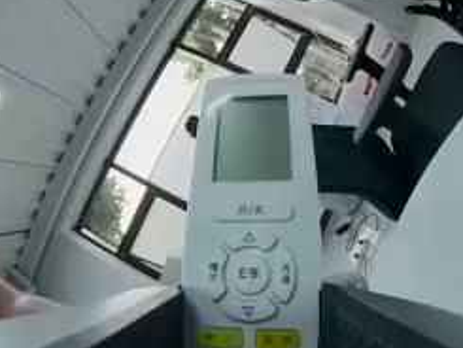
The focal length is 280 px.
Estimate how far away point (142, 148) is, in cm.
325.1
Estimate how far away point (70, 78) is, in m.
2.482
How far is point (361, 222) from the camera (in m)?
2.145
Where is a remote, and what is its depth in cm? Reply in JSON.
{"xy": [248, 248], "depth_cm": 9.3}
